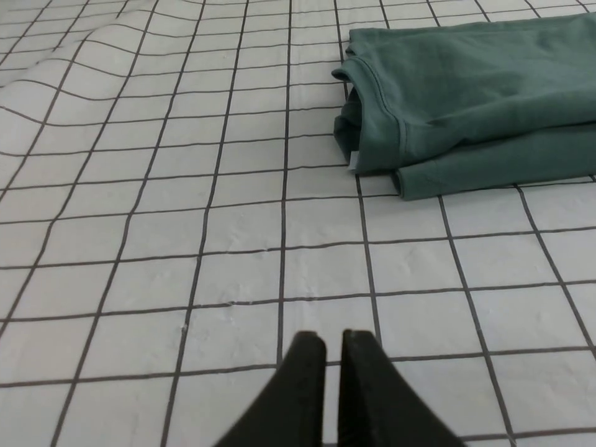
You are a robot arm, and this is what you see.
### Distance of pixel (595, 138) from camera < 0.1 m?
No.

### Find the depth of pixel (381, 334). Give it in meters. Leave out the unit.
0.273

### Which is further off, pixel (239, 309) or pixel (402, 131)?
pixel (402, 131)

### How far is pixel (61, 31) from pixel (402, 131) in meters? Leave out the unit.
0.429

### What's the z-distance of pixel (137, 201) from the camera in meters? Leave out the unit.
0.370

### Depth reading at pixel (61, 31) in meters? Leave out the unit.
0.604

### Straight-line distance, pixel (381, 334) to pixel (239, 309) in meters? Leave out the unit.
0.075

